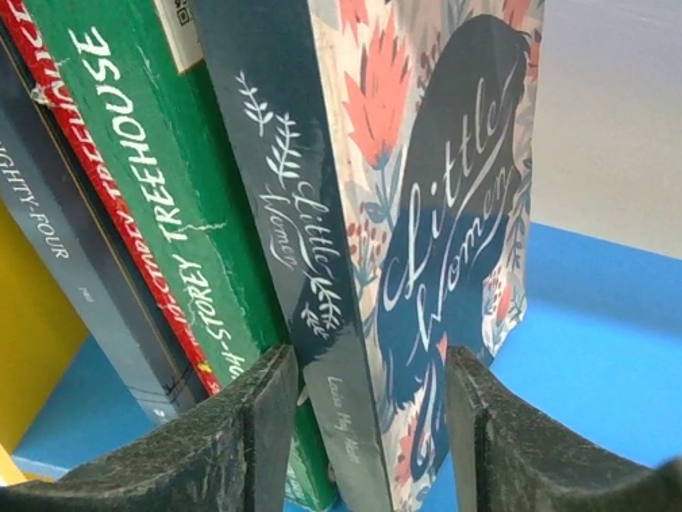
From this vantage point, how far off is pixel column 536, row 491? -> 5.7 cm
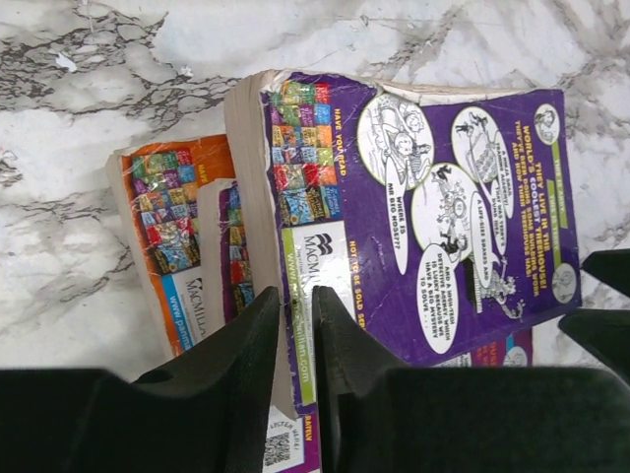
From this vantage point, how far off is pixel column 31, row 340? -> 18.0 cm
